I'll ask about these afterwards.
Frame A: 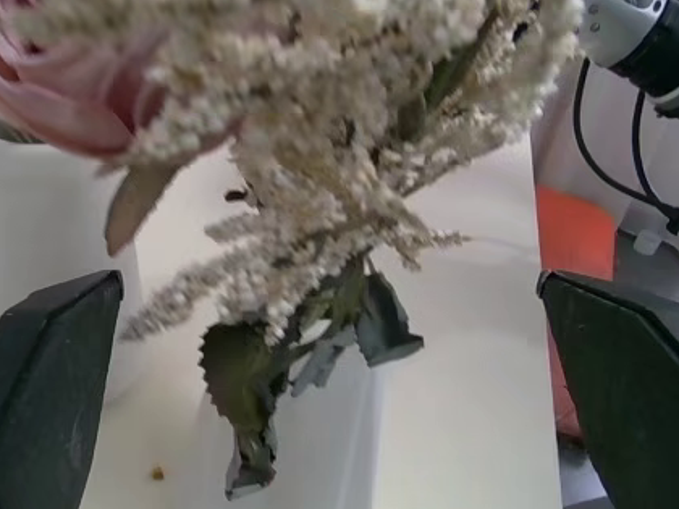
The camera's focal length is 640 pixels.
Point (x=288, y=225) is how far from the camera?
4.5 inches.
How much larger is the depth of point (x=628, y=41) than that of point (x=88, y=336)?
12.6 inches.
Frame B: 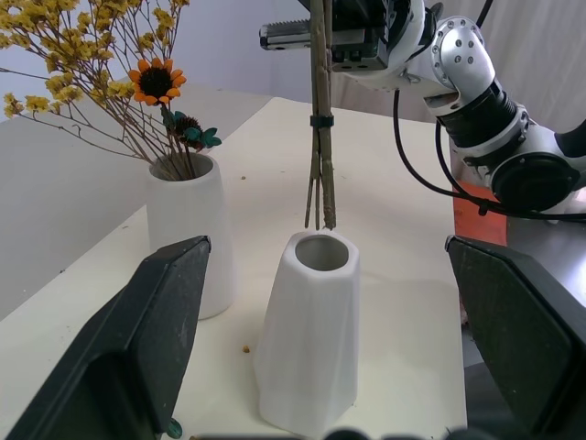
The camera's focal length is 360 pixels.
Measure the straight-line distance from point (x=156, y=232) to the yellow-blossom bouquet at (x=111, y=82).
4.1 inches.
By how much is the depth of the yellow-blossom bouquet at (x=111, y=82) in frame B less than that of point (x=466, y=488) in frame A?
3.9 inches.
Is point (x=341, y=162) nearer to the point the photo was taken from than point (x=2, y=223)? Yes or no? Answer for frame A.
Yes.
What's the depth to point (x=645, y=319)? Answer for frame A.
3.3 inches.
